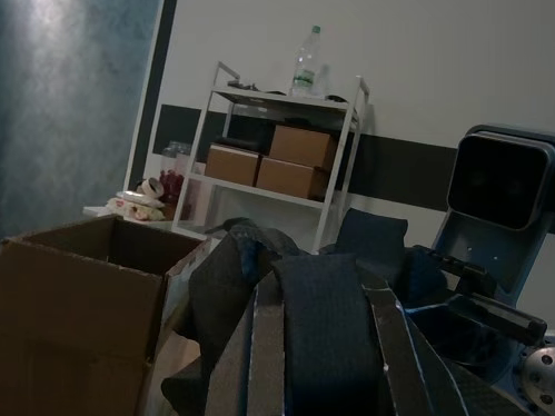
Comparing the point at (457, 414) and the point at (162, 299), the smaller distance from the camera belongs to the point at (457, 414).
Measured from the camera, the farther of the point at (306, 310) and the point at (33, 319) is the point at (33, 319).
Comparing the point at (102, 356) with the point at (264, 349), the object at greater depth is the point at (102, 356).
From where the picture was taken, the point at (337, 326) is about 7.8 centimetres away.
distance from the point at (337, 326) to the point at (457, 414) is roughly 2.3 centimetres
